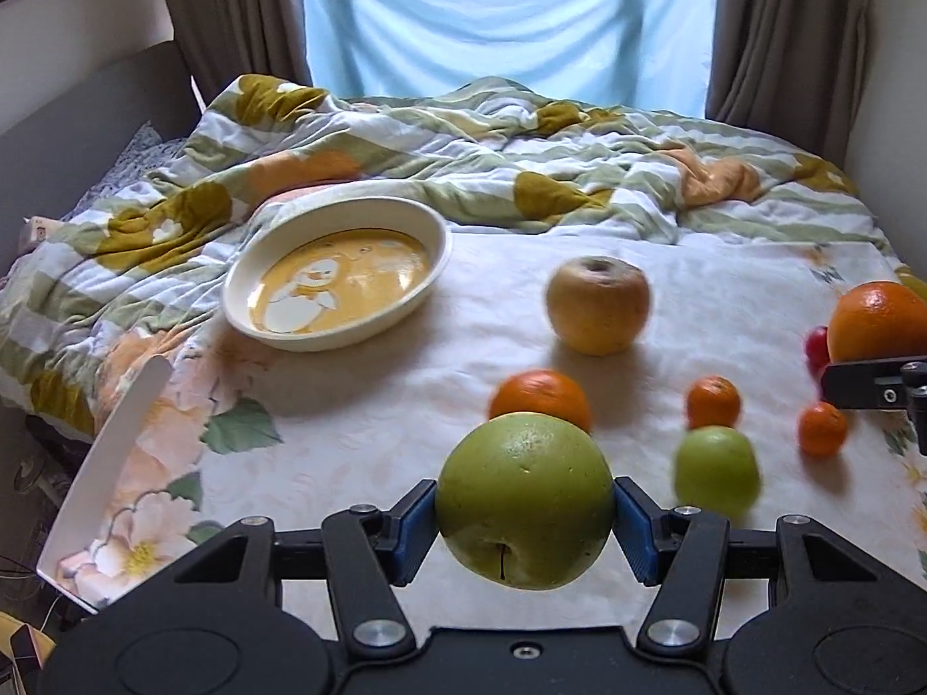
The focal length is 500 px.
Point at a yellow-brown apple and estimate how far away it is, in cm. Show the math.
Pixel: (598, 305)
Edges: (545, 306), (651, 306)
Apparent size = 651 - 545 = 106 px
True size ~ 6.7 cm
Depth = focal length * true size / apparent size = 500 * 6.7 / 106 = 31.6 cm
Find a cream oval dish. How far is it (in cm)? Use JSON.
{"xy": [340, 275], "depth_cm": 39.1}
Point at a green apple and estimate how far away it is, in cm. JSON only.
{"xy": [717, 471], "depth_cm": 22.9}
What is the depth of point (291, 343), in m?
0.305
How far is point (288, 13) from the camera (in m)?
1.028
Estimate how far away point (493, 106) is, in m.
1.077
